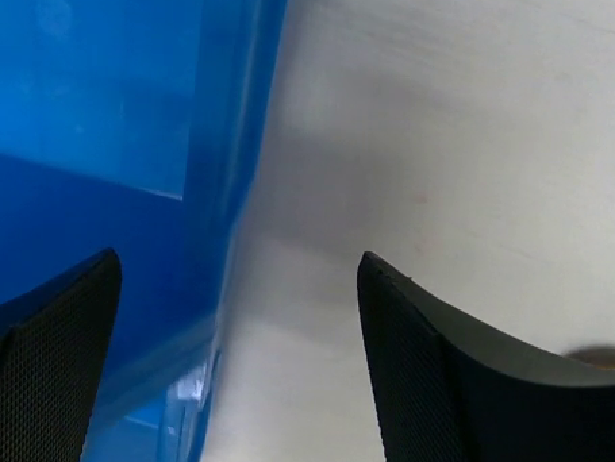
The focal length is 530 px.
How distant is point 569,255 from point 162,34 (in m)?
0.17

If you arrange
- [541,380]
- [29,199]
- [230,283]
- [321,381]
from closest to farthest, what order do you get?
[541,380] < [29,199] < [230,283] < [321,381]

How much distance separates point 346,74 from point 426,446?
0.400 ft

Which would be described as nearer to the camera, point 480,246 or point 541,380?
point 541,380

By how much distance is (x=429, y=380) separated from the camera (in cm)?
8.9

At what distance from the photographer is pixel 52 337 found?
0.321 feet

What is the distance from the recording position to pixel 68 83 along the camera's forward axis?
0.602ft

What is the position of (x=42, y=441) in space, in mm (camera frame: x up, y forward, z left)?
(-39, 95, 49)

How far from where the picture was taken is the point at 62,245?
0.576 ft

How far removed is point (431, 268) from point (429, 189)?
3.6 centimetres

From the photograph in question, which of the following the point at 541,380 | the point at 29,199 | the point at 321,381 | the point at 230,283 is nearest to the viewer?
the point at 541,380

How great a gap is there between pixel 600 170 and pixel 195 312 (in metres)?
0.14

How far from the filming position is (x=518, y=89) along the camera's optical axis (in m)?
0.17

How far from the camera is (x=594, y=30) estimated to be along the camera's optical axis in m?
0.16

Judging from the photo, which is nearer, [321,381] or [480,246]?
[480,246]

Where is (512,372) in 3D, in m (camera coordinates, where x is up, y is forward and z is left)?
(-0.018, 0.071, -0.026)

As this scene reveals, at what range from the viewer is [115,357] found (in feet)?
0.48

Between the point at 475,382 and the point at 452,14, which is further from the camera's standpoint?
the point at 452,14

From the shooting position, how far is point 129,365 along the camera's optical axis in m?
0.15

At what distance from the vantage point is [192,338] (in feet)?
0.55

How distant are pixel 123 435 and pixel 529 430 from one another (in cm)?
23.2

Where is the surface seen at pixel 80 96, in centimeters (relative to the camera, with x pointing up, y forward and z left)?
(5.0, 18.6, 8.4)

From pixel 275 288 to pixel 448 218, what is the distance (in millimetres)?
78
